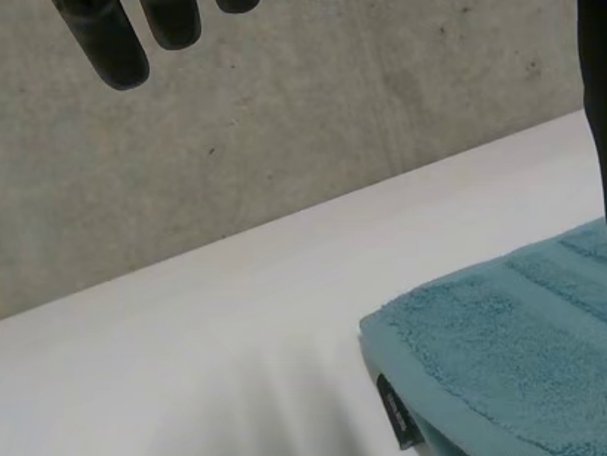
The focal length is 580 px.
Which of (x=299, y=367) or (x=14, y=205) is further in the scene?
(x=14, y=205)

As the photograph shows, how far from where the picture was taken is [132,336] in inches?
20.22

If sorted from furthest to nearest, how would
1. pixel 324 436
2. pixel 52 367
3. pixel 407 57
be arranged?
pixel 407 57, pixel 52 367, pixel 324 436

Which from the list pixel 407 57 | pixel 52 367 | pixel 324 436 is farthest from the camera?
pixel 407 57

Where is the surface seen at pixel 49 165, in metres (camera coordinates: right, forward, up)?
(-0.265, 0.628, 0.066)

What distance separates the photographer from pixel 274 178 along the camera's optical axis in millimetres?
679

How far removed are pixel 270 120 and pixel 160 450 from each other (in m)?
0.396

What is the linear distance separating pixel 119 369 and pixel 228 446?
0.488ft

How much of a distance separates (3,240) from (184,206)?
18.8cm

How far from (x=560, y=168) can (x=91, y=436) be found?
0.501 metres

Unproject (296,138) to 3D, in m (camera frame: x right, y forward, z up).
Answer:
(-0.007, 0.675, 0.104)

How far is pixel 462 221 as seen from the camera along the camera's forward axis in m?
0.554

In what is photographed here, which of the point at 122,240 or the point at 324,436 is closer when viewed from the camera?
the point at 324,436

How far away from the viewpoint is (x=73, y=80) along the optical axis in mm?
616

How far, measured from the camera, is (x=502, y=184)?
0.604 metres

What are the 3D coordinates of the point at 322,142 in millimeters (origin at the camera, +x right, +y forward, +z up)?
(23, 683, 100)

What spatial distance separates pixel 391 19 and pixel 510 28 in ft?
0.519

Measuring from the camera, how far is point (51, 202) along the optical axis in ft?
2.088

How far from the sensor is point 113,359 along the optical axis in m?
0.487

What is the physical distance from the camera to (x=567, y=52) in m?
0.725

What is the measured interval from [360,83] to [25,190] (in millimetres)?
383

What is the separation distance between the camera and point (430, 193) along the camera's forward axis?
63.2 centimetres

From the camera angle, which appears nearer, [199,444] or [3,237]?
[199,444]
